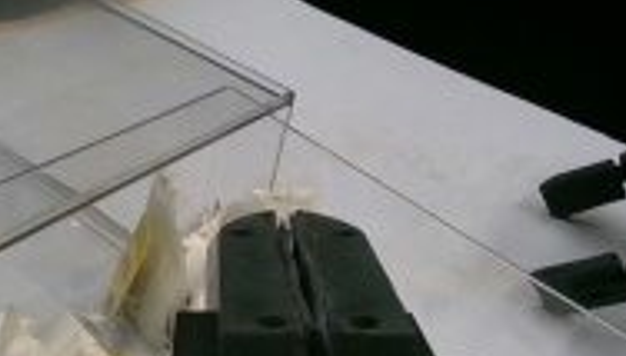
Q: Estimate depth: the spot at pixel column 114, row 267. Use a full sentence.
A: Measured from the camera, the spot at pixel column 114, row 267 is 24.4 cm away.
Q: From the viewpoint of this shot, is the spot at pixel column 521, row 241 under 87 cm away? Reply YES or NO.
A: YES
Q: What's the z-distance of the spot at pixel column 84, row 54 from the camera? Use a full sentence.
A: The distance between the lens and the spot at pixel column 84, row 54 is 30.4 cm.
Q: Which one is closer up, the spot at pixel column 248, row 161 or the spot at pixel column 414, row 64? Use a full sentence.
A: For the spot at pixel column 248, row 161 versus the spot at pixel column 414, row 64, closer to the camera is the spot at pixel column 248, row 161.
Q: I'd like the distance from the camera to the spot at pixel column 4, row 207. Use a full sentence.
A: Measured from the camera, the spot at pixel column 4, row 207 is 17.6 cm away.
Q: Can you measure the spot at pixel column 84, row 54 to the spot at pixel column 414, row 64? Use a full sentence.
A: Between the spot at pixel column 84, row 54 and the spot at pixel column 414, row 64, the distance is 31.9 cm.
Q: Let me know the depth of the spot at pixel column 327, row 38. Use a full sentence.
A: Looking through the camera, the spot at pixel column 327, row 38 is about 58.0 cm away.
